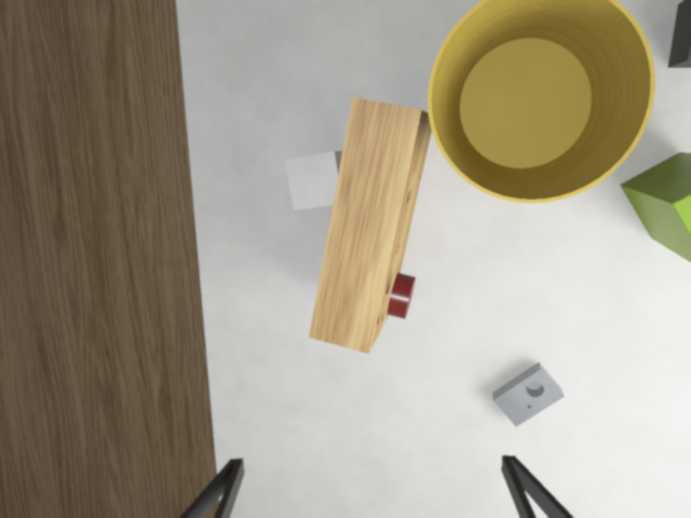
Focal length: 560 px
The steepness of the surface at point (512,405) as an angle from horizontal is 0°.
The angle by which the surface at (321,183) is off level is 0°.
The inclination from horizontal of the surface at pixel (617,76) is 83°.
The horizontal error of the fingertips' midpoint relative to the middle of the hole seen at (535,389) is 0.200 metres.
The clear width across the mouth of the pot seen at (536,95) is 0.152 metres.
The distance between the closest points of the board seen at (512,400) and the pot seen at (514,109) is 0.197 metres.
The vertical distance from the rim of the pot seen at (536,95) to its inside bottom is 0.131 metres.
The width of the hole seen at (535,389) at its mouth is 0.017 metres.
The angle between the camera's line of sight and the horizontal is 72°.
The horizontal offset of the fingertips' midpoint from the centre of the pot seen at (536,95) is 0.119 metres.
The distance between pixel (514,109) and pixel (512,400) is 0.295 metres.
